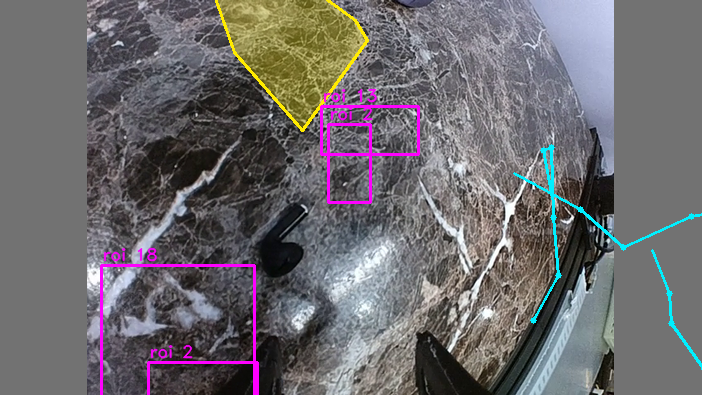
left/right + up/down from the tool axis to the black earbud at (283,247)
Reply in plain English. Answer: About 1in to the left and 1in up.
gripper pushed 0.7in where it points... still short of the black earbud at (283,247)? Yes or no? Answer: Yes
